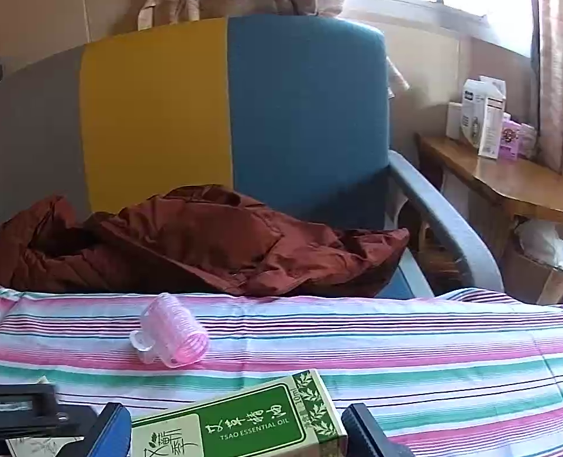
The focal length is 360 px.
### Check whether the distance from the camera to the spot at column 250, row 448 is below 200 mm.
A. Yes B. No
A.

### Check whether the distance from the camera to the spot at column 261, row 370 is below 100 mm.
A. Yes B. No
B.

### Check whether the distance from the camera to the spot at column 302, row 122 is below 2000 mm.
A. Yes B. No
A.

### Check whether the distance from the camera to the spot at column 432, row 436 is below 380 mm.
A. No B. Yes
B.

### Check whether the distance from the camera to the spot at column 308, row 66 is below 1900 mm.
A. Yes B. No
A.

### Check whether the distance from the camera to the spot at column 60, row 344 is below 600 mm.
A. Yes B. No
A.

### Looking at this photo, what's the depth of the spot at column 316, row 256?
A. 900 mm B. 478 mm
B.

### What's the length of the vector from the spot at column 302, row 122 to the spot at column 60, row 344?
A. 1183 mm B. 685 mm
B.

